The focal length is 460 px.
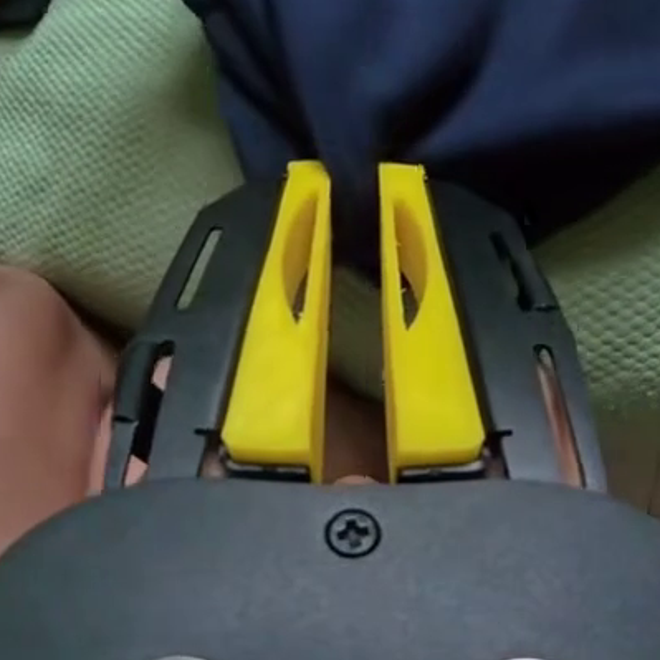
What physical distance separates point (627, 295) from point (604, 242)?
3.3cm

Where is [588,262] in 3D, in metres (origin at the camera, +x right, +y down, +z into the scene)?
(0.142, -0.030, 0.228)

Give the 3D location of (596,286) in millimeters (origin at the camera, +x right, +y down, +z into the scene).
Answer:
(146, -16, 229)

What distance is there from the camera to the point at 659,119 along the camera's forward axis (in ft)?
0.595

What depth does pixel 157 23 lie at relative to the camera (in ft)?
0.895

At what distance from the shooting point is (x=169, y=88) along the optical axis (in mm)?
272

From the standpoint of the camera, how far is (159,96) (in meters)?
0.275

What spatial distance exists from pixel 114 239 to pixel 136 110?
9.1 centimetres

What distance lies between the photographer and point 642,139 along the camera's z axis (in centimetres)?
19.1

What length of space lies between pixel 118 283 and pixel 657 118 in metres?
0.352

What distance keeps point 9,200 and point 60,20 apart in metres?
0.159

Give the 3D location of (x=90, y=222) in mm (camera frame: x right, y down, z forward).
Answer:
(-174, -67, 303)

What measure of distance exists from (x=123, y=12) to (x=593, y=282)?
1.253 ft

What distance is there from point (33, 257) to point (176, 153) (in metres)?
0.158

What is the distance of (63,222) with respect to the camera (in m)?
0.311

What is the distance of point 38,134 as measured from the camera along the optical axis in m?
0.309

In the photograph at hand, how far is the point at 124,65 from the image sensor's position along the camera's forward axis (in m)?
0.280

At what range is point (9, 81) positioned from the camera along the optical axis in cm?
31.3
